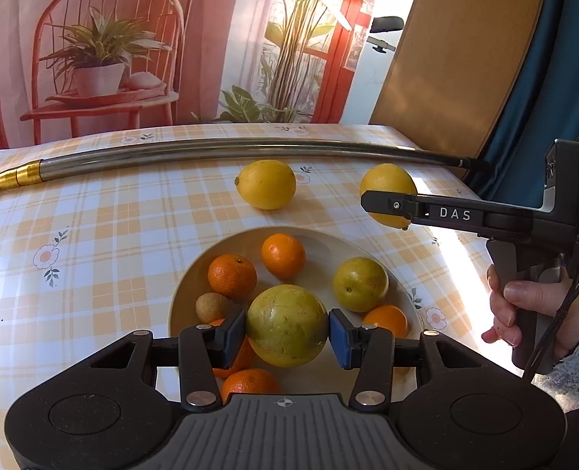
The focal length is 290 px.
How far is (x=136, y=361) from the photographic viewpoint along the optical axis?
7.0 cm

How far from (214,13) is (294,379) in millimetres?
745

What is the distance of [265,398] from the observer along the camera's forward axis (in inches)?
2.33

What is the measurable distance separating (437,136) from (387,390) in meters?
0.772

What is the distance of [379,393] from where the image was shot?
6.0cm

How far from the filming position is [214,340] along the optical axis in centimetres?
10.2

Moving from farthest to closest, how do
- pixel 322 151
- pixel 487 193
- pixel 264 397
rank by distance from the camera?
1. pixel 487 193
2. pixel 322 151
3. pixel 264 397

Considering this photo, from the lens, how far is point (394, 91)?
657mm

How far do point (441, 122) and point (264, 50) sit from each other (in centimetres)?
49.9

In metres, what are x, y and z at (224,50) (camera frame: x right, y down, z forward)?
(-0.162, -0.472, 0.610)

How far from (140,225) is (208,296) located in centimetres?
12.5

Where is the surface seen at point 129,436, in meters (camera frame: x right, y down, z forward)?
(-0.032, 0.041, 0.041)

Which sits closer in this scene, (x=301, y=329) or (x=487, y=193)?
(x=301, y=329)

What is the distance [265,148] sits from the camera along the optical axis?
0.389 meters

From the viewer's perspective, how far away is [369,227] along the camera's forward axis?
0.339 meters

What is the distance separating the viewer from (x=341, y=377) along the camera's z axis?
0.195 m

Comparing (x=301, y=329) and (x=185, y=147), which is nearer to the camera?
(x=301, y=329)

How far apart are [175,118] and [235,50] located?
0.807ft

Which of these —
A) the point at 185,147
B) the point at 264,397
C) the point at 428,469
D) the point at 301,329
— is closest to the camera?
the point at 428,469

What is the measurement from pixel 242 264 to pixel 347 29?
77.1 cm

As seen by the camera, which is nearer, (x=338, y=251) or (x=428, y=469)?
(x=428, y=469)

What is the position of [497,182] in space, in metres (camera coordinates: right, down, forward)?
(0.561, -0.146, 0.618)

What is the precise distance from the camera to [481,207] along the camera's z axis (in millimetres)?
151
